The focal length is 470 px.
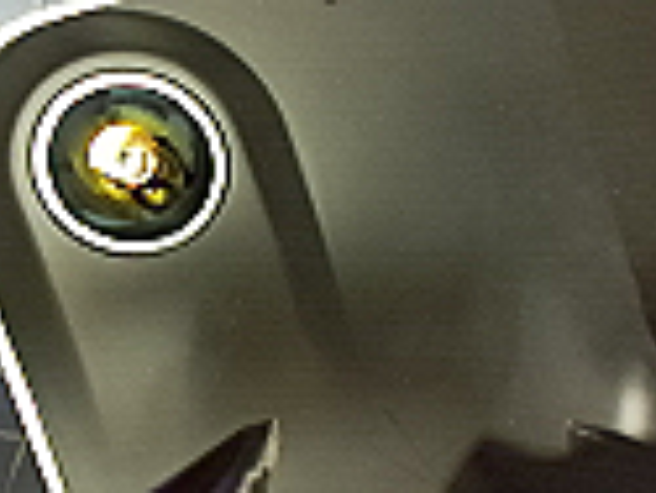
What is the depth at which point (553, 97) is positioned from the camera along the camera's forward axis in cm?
19.4

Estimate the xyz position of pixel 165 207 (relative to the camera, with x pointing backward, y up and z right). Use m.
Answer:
(-0.147, 0.012, -0.051)

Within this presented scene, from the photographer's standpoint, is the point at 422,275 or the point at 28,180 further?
the point at 422,275

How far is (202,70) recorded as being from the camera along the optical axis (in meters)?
0.156

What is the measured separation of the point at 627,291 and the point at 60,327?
0.216 meters

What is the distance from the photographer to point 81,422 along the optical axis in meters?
0.150

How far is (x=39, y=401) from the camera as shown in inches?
5.92

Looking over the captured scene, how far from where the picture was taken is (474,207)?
18.3cm

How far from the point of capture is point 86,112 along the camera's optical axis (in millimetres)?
140

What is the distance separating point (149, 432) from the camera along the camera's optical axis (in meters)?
0.152

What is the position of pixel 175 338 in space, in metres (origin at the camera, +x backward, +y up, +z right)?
(-0.155, -0.030, -0.050)

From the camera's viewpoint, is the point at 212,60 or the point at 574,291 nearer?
the point at 212,60

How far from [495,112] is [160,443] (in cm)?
17.4

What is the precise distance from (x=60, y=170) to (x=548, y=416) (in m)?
0.193

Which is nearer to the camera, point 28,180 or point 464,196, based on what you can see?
point 28,180

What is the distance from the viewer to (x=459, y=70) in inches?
7.30

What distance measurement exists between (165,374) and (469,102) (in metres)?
0.151
